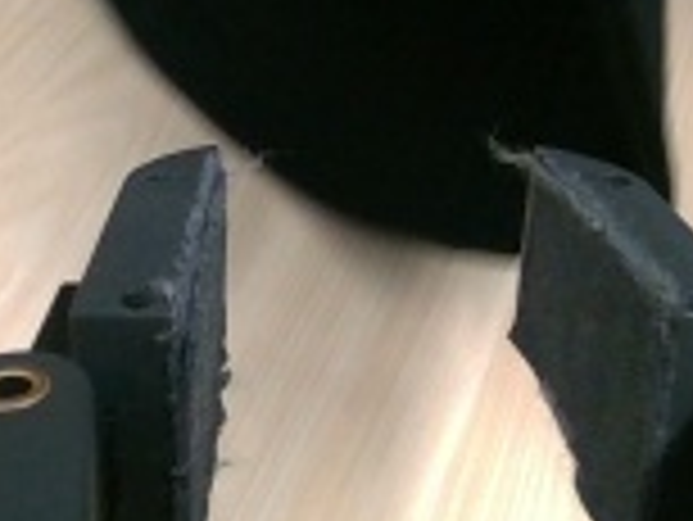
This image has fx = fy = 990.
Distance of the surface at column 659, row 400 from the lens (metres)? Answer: 0.079 metres.
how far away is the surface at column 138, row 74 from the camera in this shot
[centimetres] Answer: 31.2 centimetres.
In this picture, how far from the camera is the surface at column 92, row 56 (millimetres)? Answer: 315 millimetres.
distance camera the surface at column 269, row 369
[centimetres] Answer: 25.3 centimetres.
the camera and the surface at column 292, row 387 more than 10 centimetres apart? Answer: Yes.
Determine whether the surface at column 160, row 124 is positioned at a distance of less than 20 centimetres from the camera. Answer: No.
